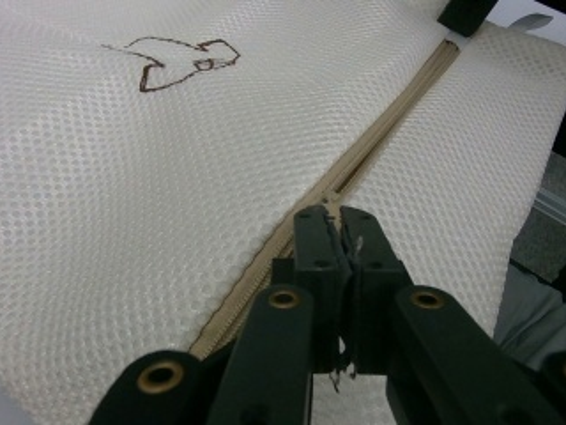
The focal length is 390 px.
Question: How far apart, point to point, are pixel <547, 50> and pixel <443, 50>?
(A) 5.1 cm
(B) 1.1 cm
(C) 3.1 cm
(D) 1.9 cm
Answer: (A)

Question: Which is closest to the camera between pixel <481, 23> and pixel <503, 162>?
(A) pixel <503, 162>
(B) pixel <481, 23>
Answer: (A)

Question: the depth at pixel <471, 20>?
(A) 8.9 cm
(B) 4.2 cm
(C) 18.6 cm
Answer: (C)

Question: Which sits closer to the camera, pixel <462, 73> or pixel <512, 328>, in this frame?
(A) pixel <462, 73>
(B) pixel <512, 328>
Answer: (A)

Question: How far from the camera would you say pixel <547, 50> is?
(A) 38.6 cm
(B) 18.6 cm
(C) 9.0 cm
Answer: (B)

